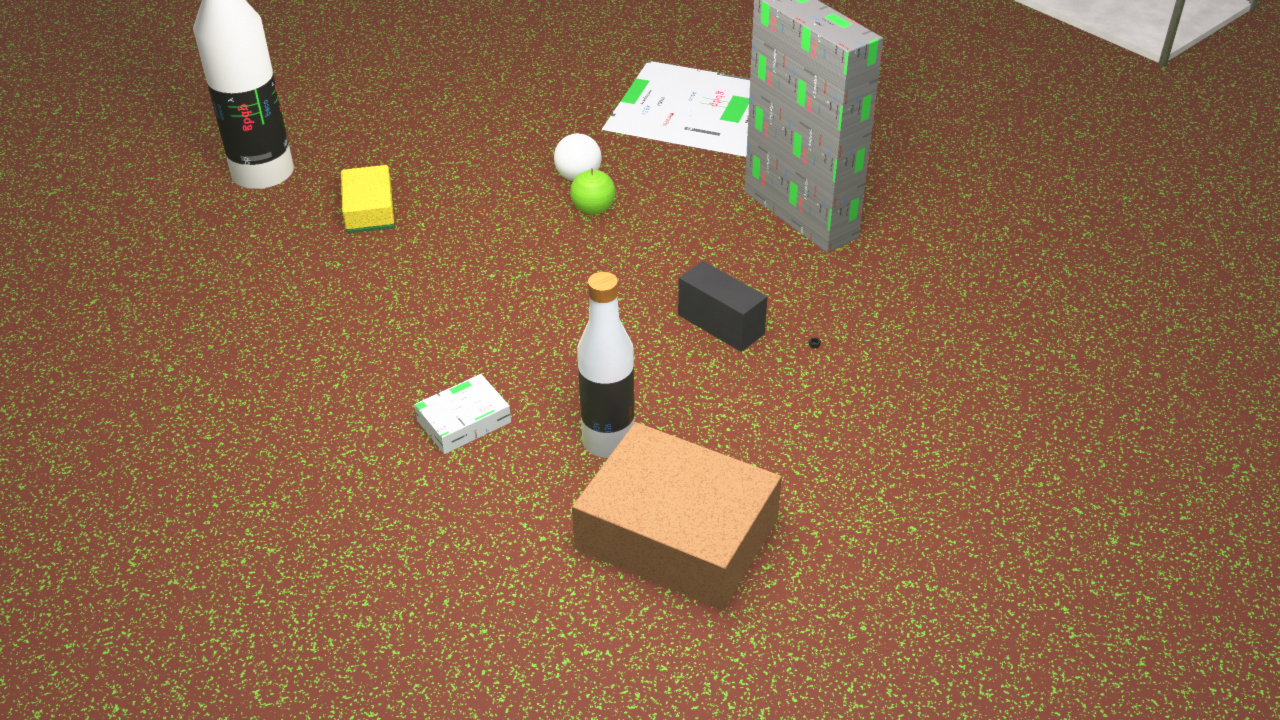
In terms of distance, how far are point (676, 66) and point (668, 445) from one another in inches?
35.37

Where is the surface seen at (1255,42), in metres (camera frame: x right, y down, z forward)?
(0.993, -0.512, 2.170)

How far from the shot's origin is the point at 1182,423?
1539 mm

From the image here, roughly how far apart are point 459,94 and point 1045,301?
939mm

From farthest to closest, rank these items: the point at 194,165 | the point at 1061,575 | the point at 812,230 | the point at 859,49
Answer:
the point at 194,165, the point at 812,230, the point at 859,49, the point at 1061,575

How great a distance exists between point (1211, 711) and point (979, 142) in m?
0.96

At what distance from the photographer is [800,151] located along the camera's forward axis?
1.73m

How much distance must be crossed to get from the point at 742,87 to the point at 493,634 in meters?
1.07

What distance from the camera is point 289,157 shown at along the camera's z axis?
6.274 ft

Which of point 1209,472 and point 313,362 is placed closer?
point 1209,472

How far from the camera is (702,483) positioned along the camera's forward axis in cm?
138.7

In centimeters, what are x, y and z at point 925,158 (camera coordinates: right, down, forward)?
(41.1, -29.0, 193.7)

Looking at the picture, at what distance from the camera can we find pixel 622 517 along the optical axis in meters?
1.35

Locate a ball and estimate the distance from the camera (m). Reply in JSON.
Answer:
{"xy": [576, 155], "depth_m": 1.855}

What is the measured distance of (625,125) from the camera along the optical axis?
2.01 meters

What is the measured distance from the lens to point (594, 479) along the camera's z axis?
139.3 cm

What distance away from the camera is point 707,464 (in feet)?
4.62

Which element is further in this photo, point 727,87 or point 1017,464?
point 727,87
